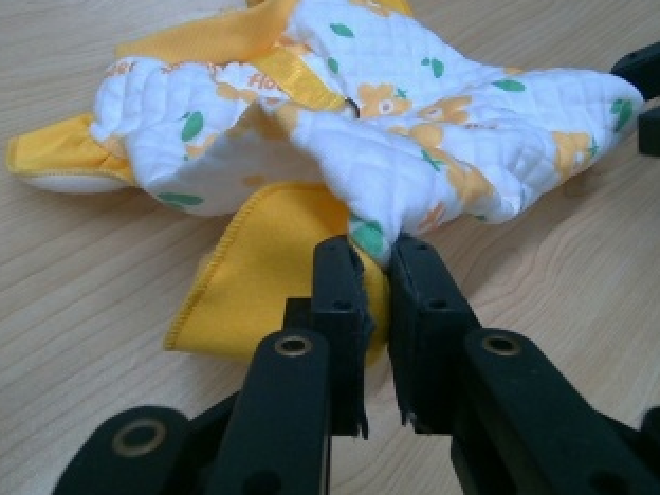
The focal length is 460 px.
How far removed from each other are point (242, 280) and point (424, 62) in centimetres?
18.2

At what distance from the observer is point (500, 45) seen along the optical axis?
0.308 meters

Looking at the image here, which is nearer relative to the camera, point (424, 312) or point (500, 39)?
point (424, 312)

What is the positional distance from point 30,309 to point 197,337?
9.0 cm

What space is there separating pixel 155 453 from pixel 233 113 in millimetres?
153

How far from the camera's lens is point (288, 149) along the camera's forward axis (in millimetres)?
119

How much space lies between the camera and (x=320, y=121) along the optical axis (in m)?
0.113

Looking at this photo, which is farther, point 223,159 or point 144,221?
point 144,221

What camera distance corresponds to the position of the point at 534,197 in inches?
7.09

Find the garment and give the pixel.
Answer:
[405,130]

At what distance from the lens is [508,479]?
2.57 inches

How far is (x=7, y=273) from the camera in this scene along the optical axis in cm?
17.1

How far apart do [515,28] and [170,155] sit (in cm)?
27.2

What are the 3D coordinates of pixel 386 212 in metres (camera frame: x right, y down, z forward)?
(0.012, -0.008, 0.103)

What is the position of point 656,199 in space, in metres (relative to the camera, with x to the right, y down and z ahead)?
(0.179, -0.026, 0.253)

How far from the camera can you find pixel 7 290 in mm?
168

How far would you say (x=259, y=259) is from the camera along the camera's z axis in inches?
4.63

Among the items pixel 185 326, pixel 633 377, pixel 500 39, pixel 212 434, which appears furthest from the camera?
pixel 500 39
